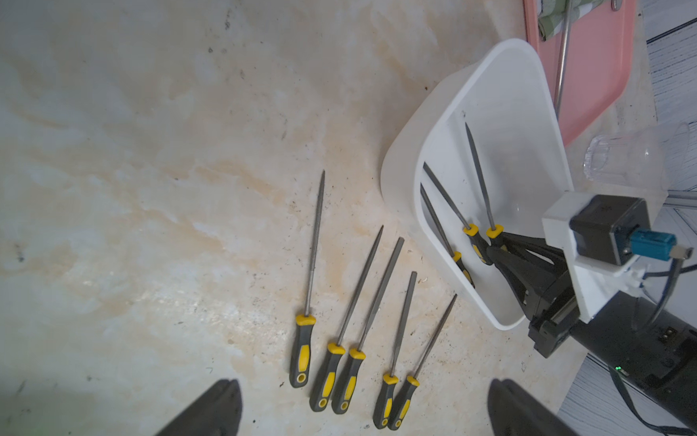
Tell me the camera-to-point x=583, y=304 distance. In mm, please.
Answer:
approx. 184 millimeters
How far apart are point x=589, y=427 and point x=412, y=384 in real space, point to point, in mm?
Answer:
approx. 627 millimeters
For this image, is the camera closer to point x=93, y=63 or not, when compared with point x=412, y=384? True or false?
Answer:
true
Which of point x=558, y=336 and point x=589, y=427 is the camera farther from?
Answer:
point x=589, y=427
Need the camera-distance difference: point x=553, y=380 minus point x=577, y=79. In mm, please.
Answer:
approx. 184 millimeters
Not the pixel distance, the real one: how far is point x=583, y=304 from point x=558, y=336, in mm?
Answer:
approx. 30 millimeters
